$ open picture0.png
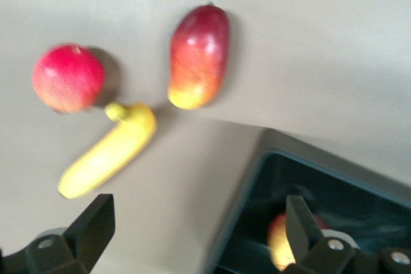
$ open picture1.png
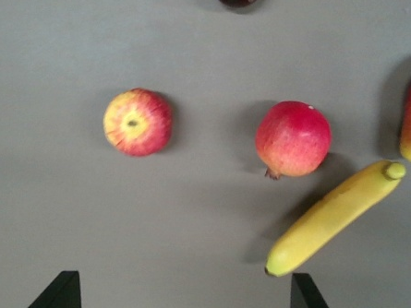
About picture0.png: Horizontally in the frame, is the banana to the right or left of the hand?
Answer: left
